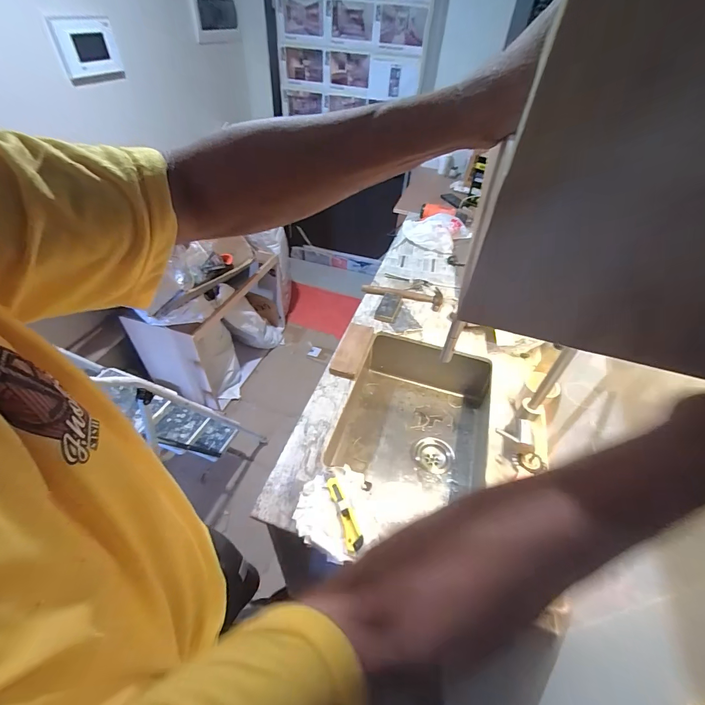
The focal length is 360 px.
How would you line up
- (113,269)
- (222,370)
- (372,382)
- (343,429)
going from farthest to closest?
1. (222,370)
2. (372,382)
3. (343,429)
4. (113,269)

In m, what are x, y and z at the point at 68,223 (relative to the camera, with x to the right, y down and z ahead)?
(-0.182, -0.082, 0.228)

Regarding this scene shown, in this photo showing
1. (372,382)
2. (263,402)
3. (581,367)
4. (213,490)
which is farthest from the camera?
(263,402)

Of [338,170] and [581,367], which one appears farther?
[581,367]

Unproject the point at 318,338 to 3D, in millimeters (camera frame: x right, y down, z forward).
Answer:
(-238, -95, 2488)

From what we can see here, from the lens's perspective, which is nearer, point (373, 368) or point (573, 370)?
point (573, 370)

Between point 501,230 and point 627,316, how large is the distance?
0.302ft

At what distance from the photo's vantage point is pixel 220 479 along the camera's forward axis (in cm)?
169.9

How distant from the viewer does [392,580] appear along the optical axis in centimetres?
22.1

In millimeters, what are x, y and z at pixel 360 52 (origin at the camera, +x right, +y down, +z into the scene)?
(44, -1596, 1898)

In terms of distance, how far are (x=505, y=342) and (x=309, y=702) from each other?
1043 millimetres

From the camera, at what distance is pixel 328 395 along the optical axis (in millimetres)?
975

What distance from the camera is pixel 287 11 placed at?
1.86 m

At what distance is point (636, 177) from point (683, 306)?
3.05 inches

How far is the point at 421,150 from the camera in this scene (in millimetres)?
266

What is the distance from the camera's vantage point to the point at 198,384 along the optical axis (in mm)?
1797

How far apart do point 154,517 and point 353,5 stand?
7.566 feet

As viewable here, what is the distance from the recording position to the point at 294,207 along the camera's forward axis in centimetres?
30.1

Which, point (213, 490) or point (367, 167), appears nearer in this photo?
point (367, 167)

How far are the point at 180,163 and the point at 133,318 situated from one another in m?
1.53

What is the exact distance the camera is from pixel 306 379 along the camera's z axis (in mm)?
2295

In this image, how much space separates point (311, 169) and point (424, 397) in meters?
1.07

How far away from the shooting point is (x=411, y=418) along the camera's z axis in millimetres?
1215
